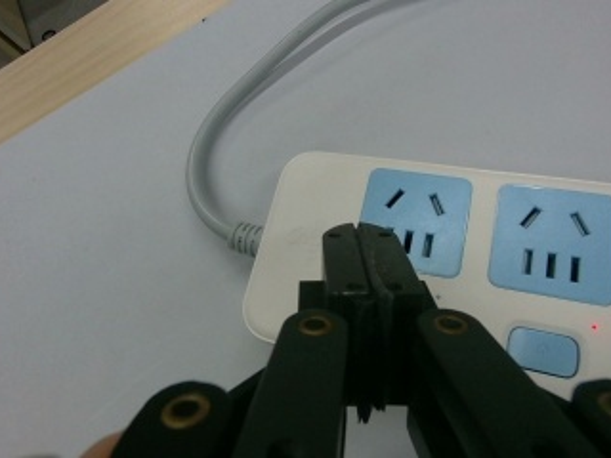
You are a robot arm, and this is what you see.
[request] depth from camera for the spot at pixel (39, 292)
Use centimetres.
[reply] 20.0
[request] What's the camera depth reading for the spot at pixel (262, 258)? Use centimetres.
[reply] 14.5
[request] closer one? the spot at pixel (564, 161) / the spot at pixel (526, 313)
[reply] spot at pixel (526, 313)
